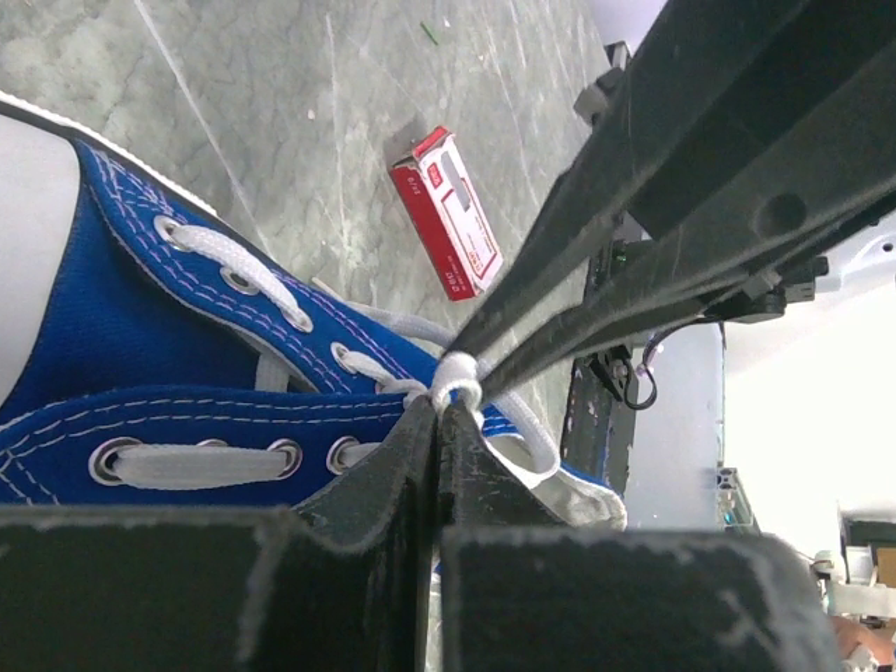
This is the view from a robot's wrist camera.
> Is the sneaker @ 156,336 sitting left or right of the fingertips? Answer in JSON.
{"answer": "left"}
